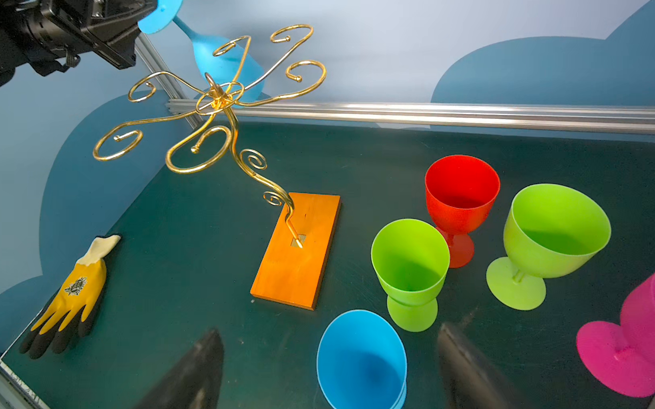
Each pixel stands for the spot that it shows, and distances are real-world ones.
[request] Please compute the straight-line distance between the spot at (x=642, y=351) and the spot at (x=448, y=221). Answer in a sentence.
[reply] Taking depth into account, the spot at (x=642, y=351) and the spot at (x=448, y=221) are 19.9 cm apart.
[request] What depth would a depth sensor at the camera report for the spot at (x=71, y=175)? Answer in a sentence.
[reply] In camera coordinates, the spot at (x=71, y=175) has a depth of 68.4 cm.
[request] i need the depth for the spot at (x=355, y=129)
Answer in a sentence.
[reply] The camera depth at the spot at (x=355, y=129) is 70.0 cm.
[request] Checking: how far is the spot at (x=326, y=388) from my camera right now? Answer in a sentence.
[reply] The range from the camera to the spot at (x=326, y=388) is 25.6 cm.
[request] Can you tell how far the spot at (x=642, y=351) is from the camera? Answer in a sentence.
[reply] The distance from the camera to the spot at (x=642, y=351) is 26.7 cm.
[request] The spot at (x=554, y=357) to the spot at (x=326, y=388), how far? Reply in plain English.
[reply] Straight-line distance, the spot at (x=554, y=357) to the spot at (x=326, y=388): 31.3 cm.
[request] What depth would a depth sensor at the camera report for the spot at (x=554, y=357)? Answer in a sentence.
[reply] From where the picture was taken, the spot at (x=554, y=357) is about 36.1 cm away.
